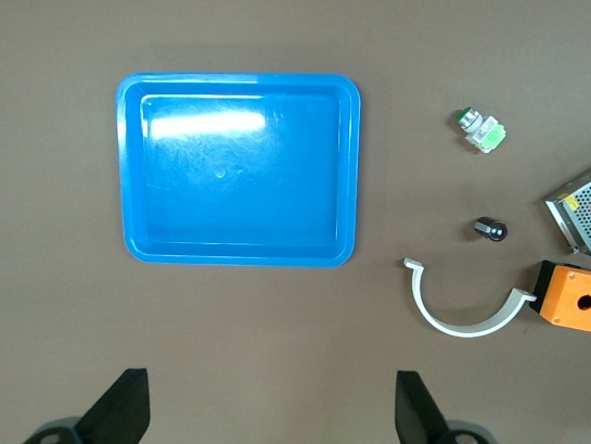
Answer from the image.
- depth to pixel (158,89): 58.5 centimeters
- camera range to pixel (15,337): 66.9 centimeters
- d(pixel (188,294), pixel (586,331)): 61.7 centimeters
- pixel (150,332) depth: 65.9 centimeters
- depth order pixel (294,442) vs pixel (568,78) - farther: pixel (294,442)
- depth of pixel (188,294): 64.7 centimeters
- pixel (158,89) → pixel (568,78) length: 56.3 centimeters
